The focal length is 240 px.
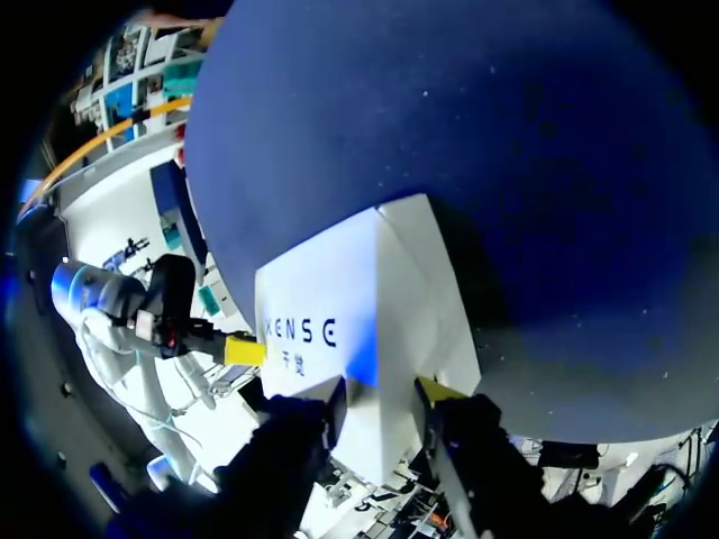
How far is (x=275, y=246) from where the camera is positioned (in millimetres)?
272

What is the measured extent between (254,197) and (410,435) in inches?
11.66

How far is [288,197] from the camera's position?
0.677 feet

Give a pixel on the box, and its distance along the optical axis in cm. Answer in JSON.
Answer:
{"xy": [349, 338], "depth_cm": 10.7}

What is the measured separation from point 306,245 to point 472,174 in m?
0.102

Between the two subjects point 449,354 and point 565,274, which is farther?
point 449,354

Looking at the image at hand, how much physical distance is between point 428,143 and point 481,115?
0.111 ft

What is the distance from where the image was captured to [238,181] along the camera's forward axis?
0.265 meters

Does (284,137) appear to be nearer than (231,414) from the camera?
Yes

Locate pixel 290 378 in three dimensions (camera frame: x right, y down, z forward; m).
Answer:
(-0.065, 0.069, 0.160)

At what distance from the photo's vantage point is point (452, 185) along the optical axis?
112mm

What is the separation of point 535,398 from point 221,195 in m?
0.513

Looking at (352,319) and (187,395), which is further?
(187,395)

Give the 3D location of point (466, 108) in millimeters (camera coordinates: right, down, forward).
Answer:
(44, -88, 84)

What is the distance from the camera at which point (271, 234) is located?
26.3 centimetres

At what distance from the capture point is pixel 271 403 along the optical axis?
2.91 inches

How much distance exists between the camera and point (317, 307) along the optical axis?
0.128m

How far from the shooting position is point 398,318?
100 mm
